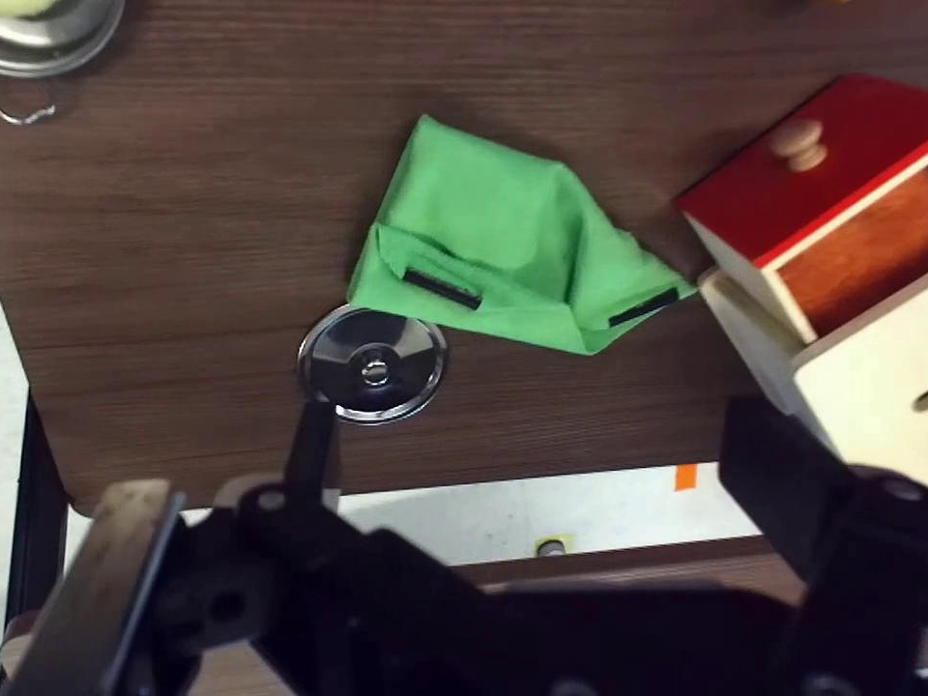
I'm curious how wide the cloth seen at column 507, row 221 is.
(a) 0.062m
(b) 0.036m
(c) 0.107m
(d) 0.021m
c
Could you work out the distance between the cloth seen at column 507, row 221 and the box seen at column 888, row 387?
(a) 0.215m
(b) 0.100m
a
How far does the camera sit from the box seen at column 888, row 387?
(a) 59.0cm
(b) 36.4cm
b
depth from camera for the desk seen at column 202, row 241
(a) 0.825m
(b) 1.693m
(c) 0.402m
c
